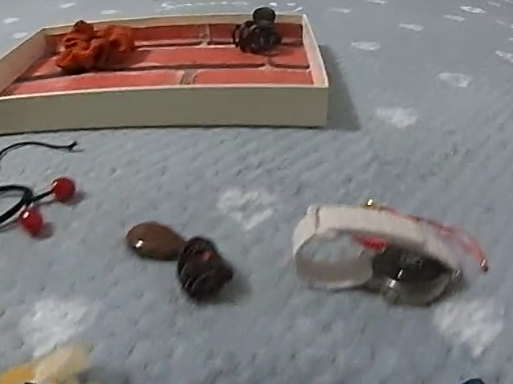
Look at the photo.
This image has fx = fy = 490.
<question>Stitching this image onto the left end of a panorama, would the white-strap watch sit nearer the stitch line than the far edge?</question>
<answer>yes</answer>
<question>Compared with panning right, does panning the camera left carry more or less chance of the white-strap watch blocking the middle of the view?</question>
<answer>less</answer>
